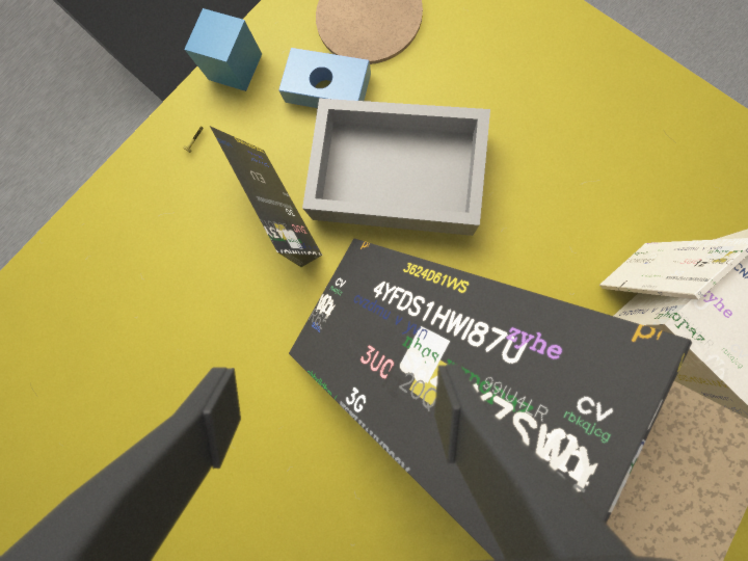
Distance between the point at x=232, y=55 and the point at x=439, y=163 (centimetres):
19.3 centimeters
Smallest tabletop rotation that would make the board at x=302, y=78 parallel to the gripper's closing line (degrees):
14 degrees
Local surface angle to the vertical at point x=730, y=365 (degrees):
90 degrees
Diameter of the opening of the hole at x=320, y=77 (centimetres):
2.0 centimeters
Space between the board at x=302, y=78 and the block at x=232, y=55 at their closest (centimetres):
3.4 centimeters
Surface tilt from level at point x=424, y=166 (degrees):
0 degrees
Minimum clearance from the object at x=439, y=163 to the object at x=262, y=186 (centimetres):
0.7 centimeters
